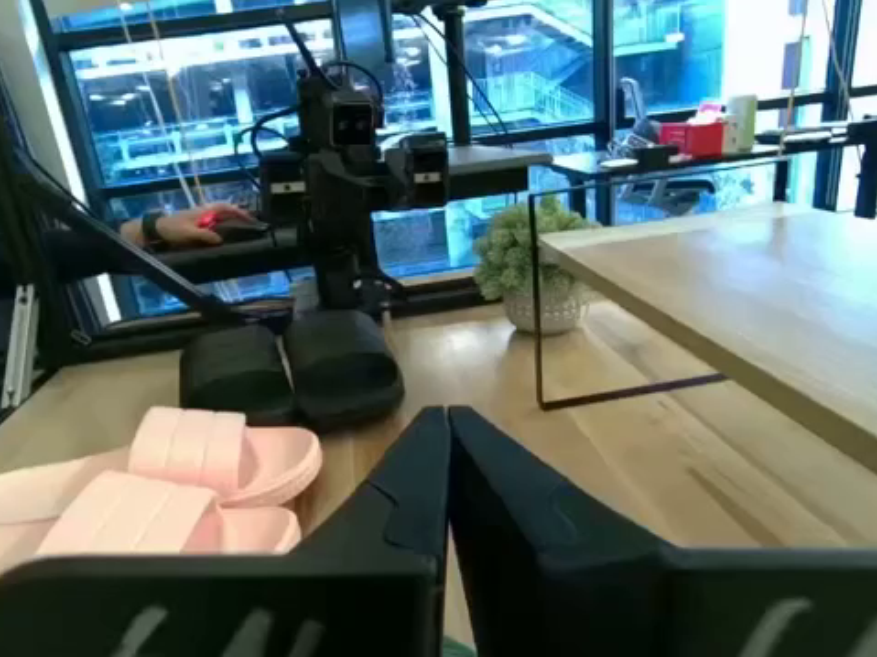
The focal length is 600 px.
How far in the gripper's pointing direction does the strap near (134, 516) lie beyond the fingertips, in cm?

18.0 cm

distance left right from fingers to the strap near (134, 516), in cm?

left: 15.6 cm

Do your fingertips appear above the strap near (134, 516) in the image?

yes

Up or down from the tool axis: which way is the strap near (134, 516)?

down

